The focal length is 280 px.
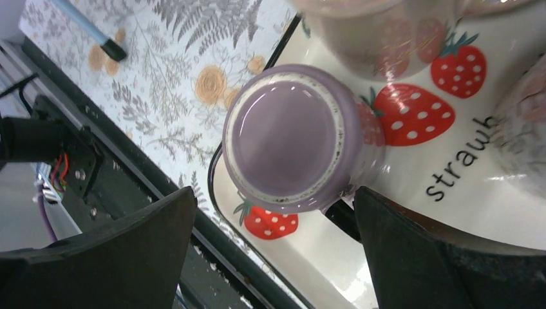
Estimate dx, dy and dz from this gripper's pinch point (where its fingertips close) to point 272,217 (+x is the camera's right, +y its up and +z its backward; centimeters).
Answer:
(-0.2, -3.5, -9.8)

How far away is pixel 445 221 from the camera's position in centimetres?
18.6

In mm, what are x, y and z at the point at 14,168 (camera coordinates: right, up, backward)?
(-466, -19, -491)

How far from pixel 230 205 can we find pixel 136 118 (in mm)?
180

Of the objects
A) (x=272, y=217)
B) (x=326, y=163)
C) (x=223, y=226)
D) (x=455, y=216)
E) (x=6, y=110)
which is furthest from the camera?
(x=6, y=110)

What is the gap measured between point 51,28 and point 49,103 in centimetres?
12.6

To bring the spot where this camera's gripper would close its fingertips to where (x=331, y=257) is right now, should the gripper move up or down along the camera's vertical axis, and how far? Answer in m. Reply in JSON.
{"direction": "down", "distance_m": 0.061}

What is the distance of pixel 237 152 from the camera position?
0.16 m

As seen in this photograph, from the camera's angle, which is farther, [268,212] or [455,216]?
[268,212]

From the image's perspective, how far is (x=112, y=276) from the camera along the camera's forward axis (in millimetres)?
74

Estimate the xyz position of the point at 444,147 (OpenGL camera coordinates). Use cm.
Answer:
(11.5, 0.7, -18.7)

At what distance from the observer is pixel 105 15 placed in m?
0.38

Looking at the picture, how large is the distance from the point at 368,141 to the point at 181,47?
9.73 inches

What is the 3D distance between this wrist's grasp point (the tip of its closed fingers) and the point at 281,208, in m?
0.01

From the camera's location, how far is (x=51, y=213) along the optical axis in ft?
1.42

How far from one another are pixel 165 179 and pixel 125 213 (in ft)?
0.27

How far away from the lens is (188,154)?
0.984 ft

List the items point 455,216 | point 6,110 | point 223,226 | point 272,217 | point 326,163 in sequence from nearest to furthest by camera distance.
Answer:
1. point 326,163
2. point 455,216
3. point 272,217
4. point 223,226
5. point 6,110

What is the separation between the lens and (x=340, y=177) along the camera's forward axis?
0.14m

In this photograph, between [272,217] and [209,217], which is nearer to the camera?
[272,217]

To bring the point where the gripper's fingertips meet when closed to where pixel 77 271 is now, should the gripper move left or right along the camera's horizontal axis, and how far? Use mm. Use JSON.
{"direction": "left", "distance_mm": 43}

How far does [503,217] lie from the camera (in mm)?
171

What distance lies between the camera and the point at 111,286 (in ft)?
0.24

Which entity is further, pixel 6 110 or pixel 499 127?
pixel 6 110

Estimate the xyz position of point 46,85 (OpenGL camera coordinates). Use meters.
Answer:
(-0.370, 0.117, -0.443)

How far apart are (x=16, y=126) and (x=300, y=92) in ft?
1.31

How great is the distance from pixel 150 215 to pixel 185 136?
21.5cm
